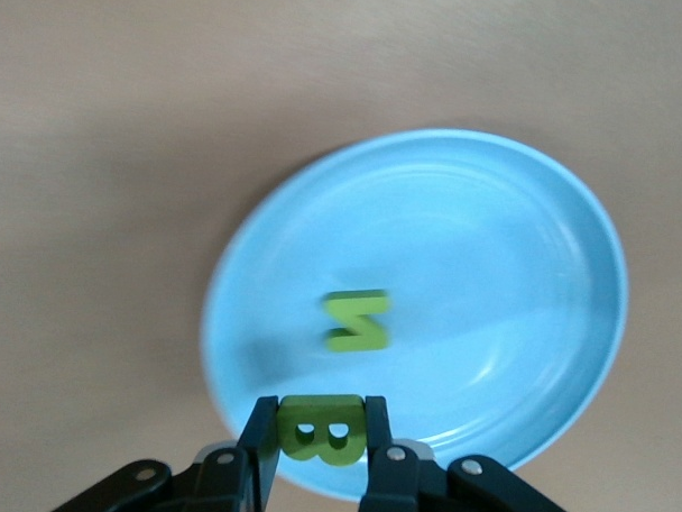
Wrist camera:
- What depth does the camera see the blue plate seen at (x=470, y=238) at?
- Looks like 207 millimeters.
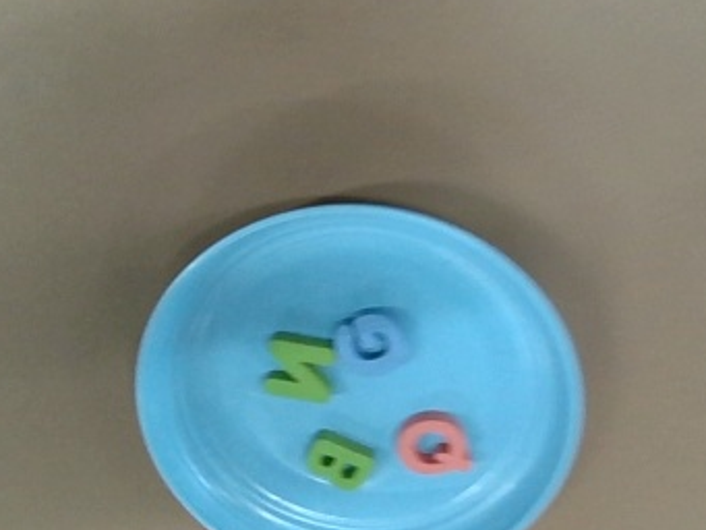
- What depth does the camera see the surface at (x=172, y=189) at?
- Looks like 356 millimeters.
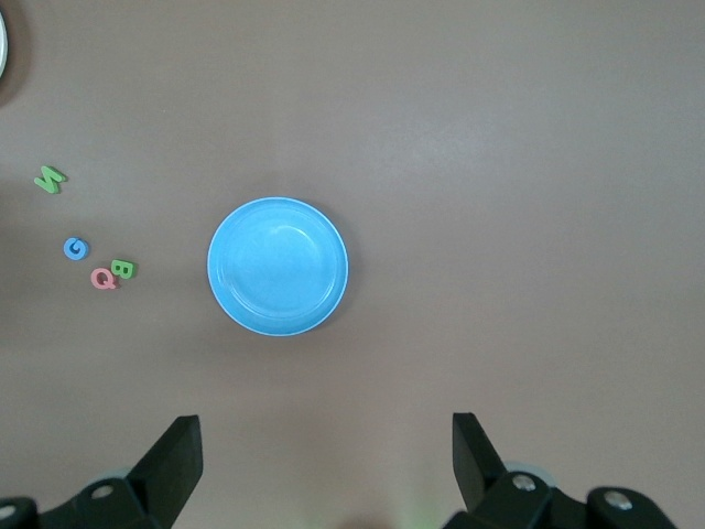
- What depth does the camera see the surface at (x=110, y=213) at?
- Looks like 615 millimeters.
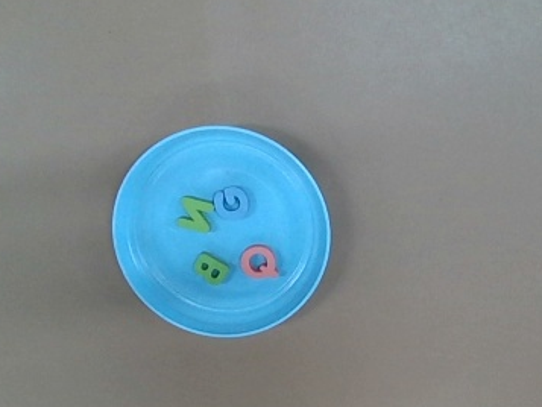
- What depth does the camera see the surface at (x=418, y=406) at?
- Looks like 580 millimeters.
